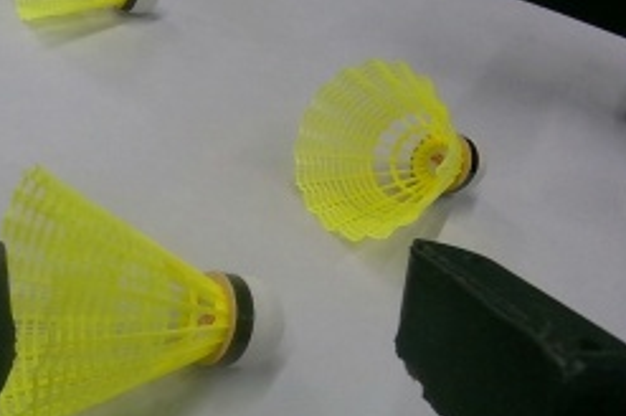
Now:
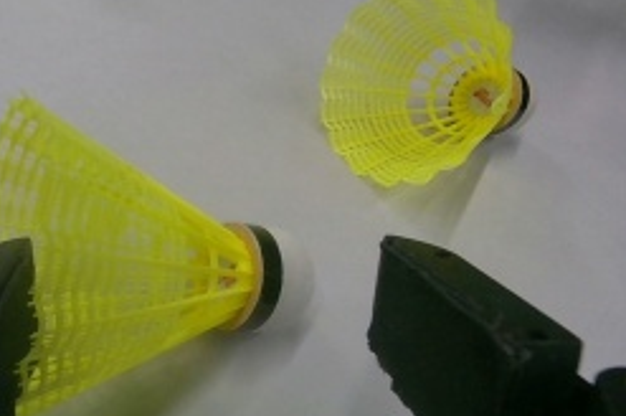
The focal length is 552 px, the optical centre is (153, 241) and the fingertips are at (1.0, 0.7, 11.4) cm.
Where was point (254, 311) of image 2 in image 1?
[230, 348]
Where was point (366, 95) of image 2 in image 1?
[335, 160]
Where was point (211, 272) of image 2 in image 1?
[192, 309]
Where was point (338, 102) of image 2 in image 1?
[310, 167]
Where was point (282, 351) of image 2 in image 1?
[258, 385]
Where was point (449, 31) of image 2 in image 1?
[402, 106]
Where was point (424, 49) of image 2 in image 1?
[384, 121]
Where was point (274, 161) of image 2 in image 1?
[253, 219]
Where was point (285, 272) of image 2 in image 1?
[256, 315]
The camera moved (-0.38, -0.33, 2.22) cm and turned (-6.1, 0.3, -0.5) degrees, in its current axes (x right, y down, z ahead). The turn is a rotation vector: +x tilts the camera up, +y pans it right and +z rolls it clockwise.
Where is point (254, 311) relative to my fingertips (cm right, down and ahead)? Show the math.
Same point in image 1: (230, 348)
Lens distortion: small
Corrected for the turn = (230, 348) rotated by (6.1, -0.3, 0.5) degrees = (225, 289)
Parallax in x = 225 − 254 = -29 px
Pixels from centre = 225 − 153 = 72 px
Depth = (focal length × move right − pixels from centre × move ahead) ÷ parallax = (552 × (-0.38) − 72 × 2.22) ÷ (-29) = (-209.76 − 159.84) ÷ (-29) = -369.6 ÷ (-29) = 12.7 cm
Right of the camera = (x − centre x) × depth ÷ focal length = (254 − 153) × 12.7 ÷ 552 = 2.3 cm
Down from the camera = (y − centre y) × depth ÷ focal length = (311 − 241) × 12.7 ÷ 552 = 1.6 cm
Offset = (right, down, depth) − fingertips = (2.3, 1.6, 12.7) − (1.0, 0.7, 11.4) = (1.3, 0.9, 1.3) cm
Between the fingers? maybe
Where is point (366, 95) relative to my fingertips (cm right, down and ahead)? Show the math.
Same point in image 1: (335, 160)
Lens distortion: small
Corrected for the turn = (335, 160) rotated by (6.1, -0.3, 0.5) degrees = (337, 101)
Parallax in x = 337 − 366 = -29 px
Pixels from centre = 337 − 153 = 184 px
Depth = (focal length × move right − pixels from centre × move ahead) ÷ parallax = (552 × (-0.38) − 184 × 2.22) ÷ (-29) = (-209.76 − 408.48) ÷ (-29) = -618.24 ÷ (-29) = 21.3 cm
Right of the camera = (x − centre x) × depth ÷ focal length = (366 − 153) × 21.3 ÷ 552 = 8.2 cm
Down from the camera = (y − centre y) × depth ÷ focal length = (95 − 241) × 21.3 ÷ 552 = -5.6 cm
Offset = (right, down, depth) − fingertips = (8.2, -5.6, 21.3) − (1.0, 0.7, 11.4) = (7.2, -6.3, 9.9) cm
Between the fingers? no
